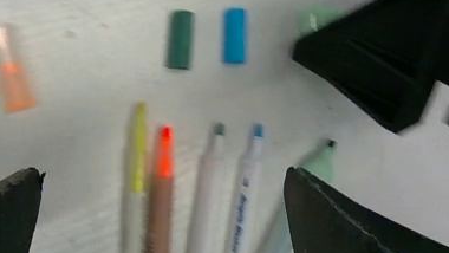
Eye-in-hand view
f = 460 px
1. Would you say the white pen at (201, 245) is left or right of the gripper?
right
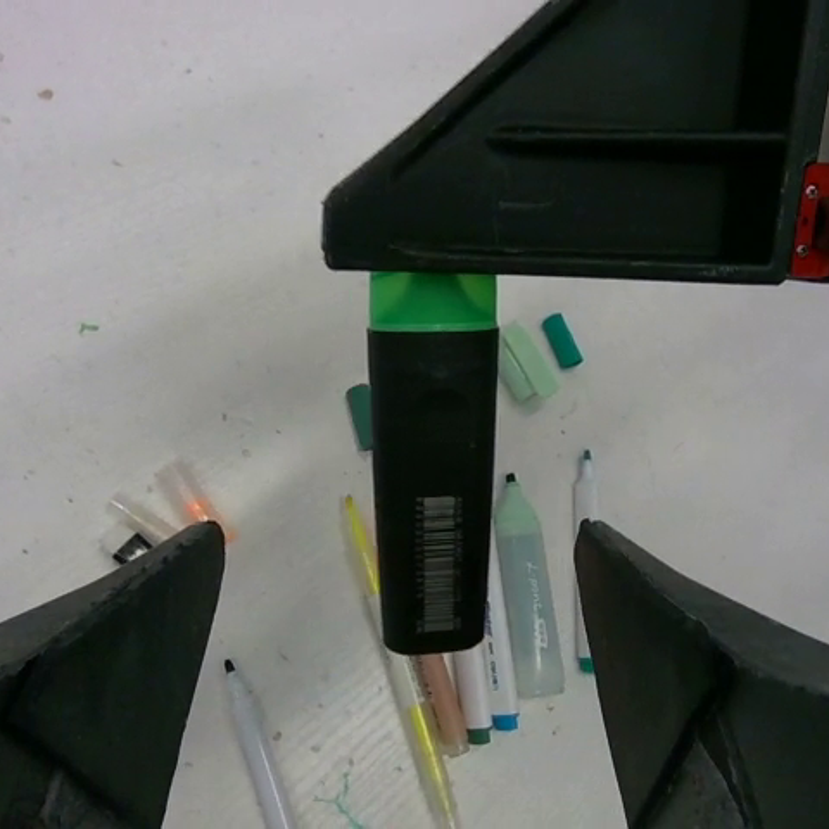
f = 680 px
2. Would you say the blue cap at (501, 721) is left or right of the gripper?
right
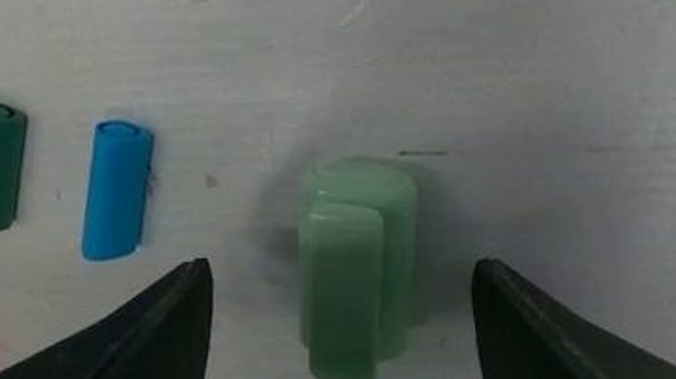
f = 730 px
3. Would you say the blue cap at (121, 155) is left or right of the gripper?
left
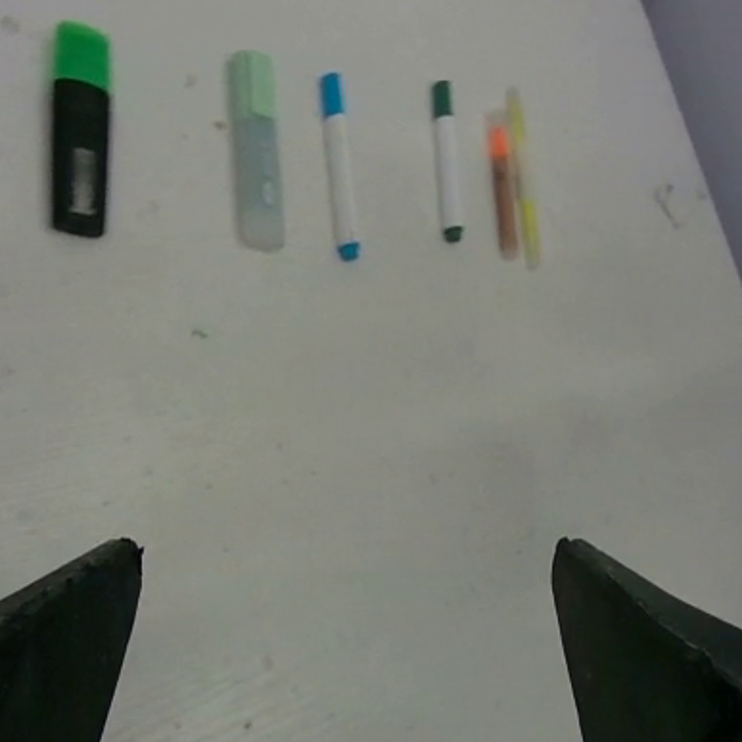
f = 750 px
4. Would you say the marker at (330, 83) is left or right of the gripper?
left
